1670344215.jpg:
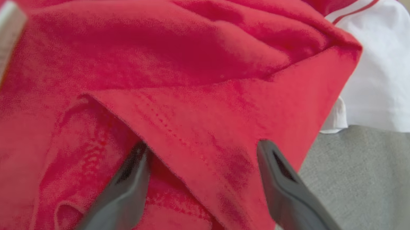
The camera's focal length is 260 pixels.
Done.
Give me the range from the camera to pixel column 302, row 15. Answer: 15.2 centimeters
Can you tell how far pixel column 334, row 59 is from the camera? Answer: 15.7 centimeters
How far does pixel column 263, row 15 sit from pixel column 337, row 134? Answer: 12.1 centimeters
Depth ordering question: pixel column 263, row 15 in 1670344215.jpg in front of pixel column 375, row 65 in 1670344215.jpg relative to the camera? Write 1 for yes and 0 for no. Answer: 1
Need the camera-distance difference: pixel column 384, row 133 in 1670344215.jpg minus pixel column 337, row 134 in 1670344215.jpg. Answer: 3.9 centimeters
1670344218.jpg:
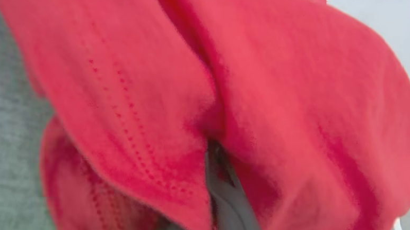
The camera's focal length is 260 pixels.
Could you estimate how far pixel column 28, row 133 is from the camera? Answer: 6.5 centimeters
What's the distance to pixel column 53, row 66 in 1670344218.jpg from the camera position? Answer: 6.3 centimeters
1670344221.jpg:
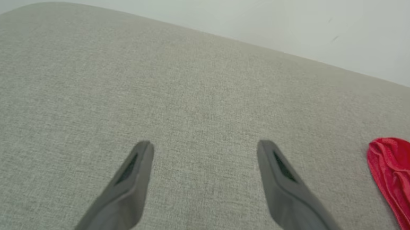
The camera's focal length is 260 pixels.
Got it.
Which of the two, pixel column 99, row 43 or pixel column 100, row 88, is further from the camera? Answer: pixel column 99, row 43
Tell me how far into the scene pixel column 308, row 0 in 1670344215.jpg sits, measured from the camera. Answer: 17.6 centimeters
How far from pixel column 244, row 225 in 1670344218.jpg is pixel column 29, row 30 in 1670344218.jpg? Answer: 7.1 centimeters
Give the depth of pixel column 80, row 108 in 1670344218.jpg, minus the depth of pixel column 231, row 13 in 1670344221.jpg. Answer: -51.5 centimeters
